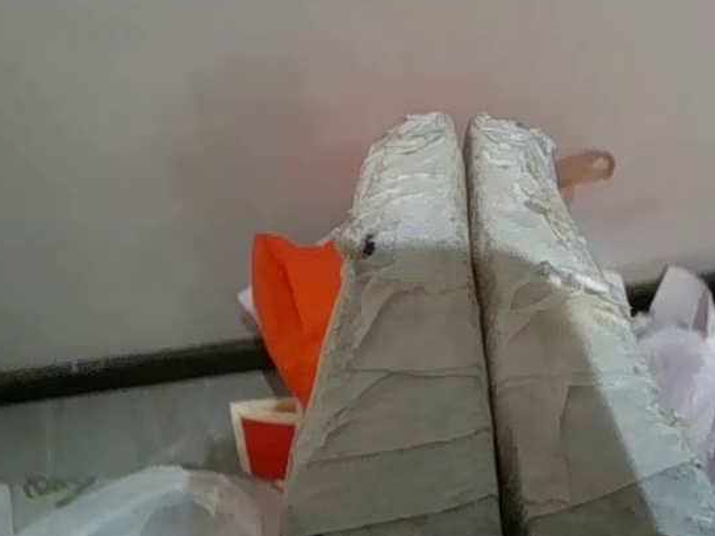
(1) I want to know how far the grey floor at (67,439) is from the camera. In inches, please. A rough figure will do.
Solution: About 33 in.
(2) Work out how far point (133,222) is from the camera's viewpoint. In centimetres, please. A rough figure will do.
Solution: It's roughly 68 cm from the lens.
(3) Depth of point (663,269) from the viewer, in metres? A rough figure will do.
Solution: Close to 0.81 m.
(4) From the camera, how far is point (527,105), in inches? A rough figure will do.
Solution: 24 in or so.
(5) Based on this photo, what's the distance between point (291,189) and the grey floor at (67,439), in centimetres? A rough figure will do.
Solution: It comes to 36 cm.
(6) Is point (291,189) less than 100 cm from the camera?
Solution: yes
